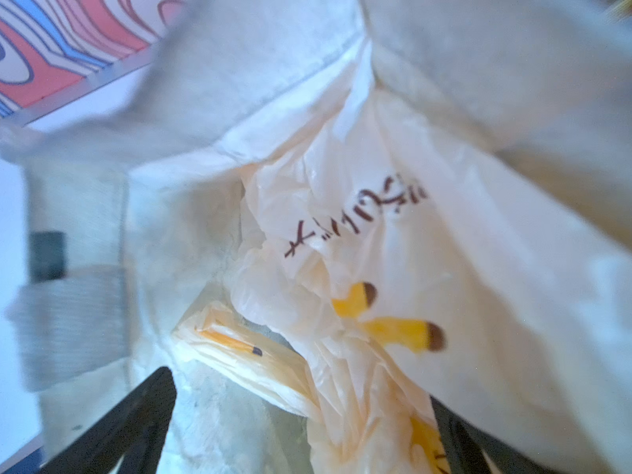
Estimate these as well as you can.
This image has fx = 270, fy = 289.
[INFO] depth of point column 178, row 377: 19.3 cm
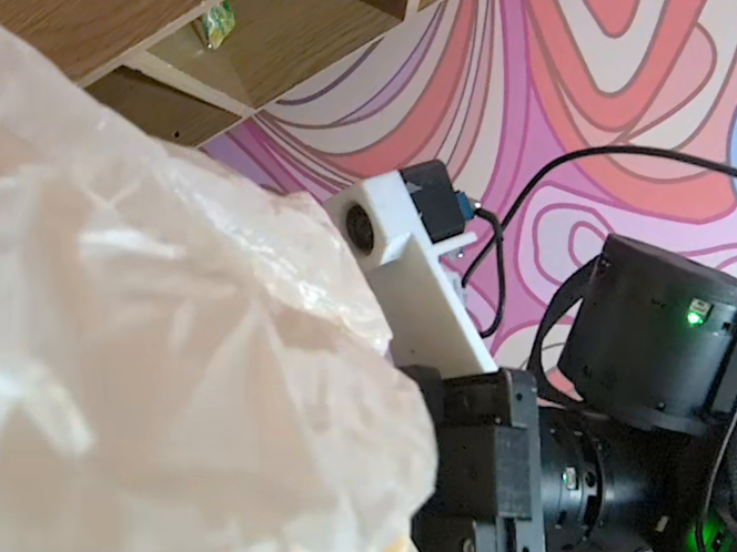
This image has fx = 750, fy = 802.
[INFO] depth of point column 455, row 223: 30.5 cm
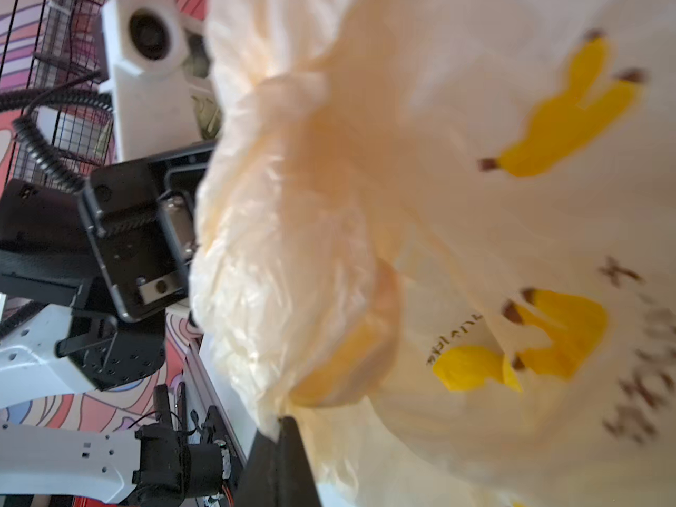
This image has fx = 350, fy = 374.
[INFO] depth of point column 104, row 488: 36.8 cm
